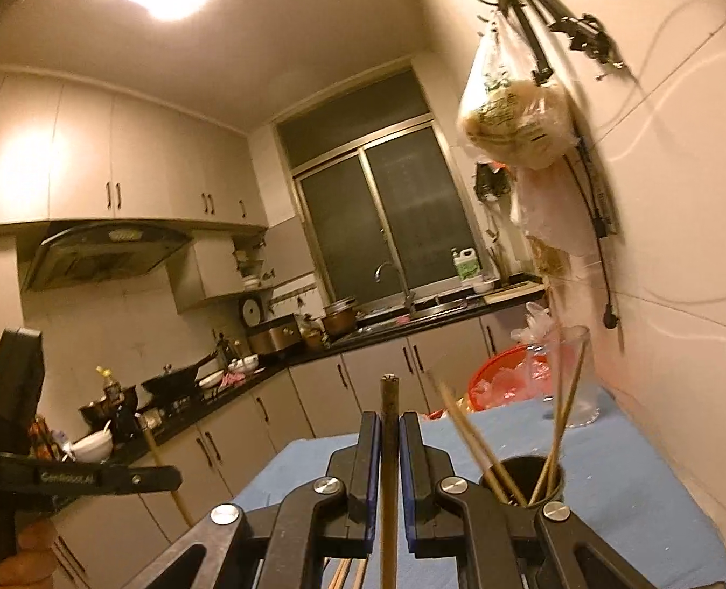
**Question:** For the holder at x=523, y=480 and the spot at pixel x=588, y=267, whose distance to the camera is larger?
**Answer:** The spot at pixel x=588, y=267

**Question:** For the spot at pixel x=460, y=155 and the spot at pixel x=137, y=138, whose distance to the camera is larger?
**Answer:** The spot at pixel x=460, y=155

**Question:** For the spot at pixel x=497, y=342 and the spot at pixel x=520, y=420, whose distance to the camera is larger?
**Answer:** The spot at pixel x=497, y=342

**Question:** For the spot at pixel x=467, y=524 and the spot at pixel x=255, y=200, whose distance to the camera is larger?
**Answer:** The spot at pixel x=255, y=200

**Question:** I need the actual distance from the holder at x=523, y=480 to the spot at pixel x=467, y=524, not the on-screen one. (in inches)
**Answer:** 11.0 inches

